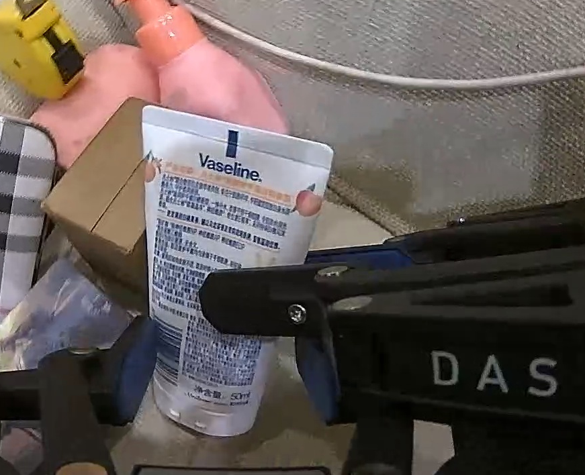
In the real scene, the pink pump bottle seen at column 201, row 65 and the spot at column 514, row 67 are separated by 13.4 centimetres, point to point.
Looking through the camera, the yellow tape measure seen at column 33, row 51 is about 17.8 centimetres away.
From the lens, the brown box seen at column 101, row 206 is about 16.5 centimetres away.
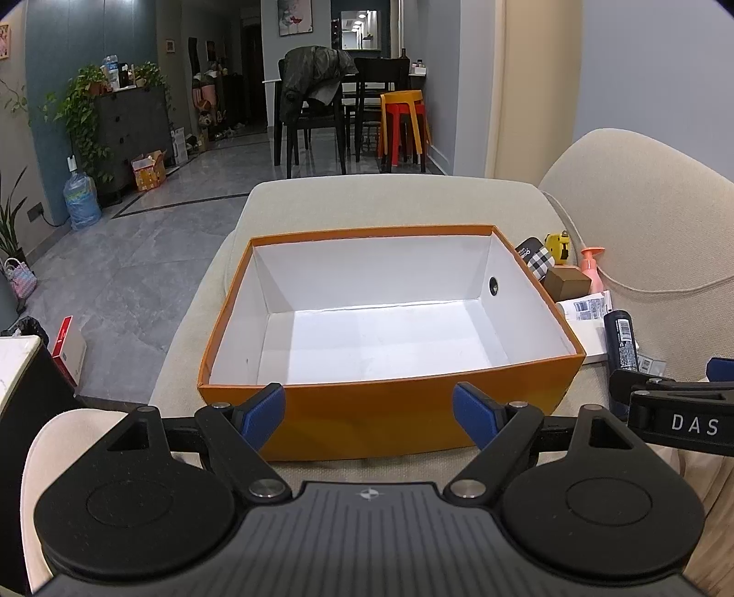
In the real scene, the spot at column 409, row 144 and the spot at column 487, row 571 are separated by 275.0 centimetres, point to point.
Looking through the camera, the empty orange box seen at column 385, row 415 is about 25.6 centimetres away.
From the lens, the spot at column 284, row 270 is about 42.5 centimetres away.
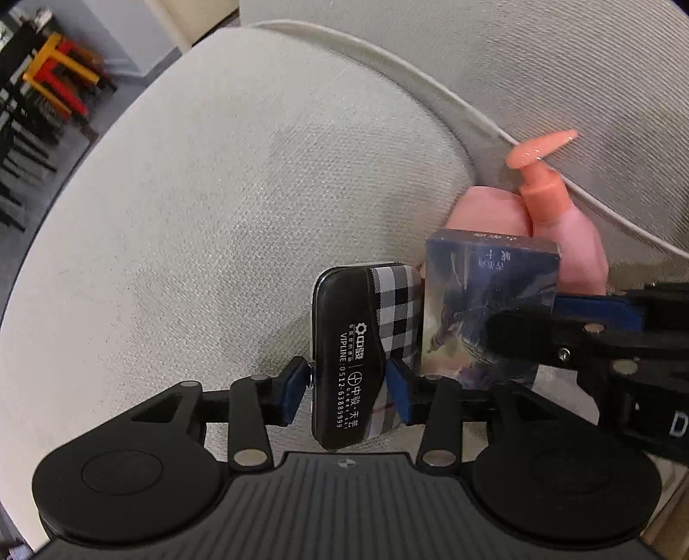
In the real scene, the spot at column 100, row 317 and the pale sofa seat seen at column 206, row 224 are separated by 8.5 centimetres, point to point.
Looking through the camera, the pale sofa seat seen at column 206, row 224 is about 15.0 centimetres away.
From the lens, the spot at column 433, row 190 is about 17.0 centimetres away.
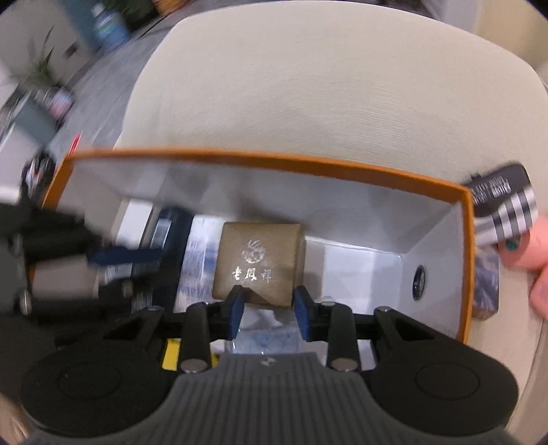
In the real scene, the brown square case seen at column 259, row 263 and the spot at column 159, row 240 are separated by 10.4 centimetres, point to point.
Looking through the camera, the spot at column 409, row 322 is about 7.5 centimetres away.
From the lens, the spot at column 159, row 240 is about 21.6 centimetres away.
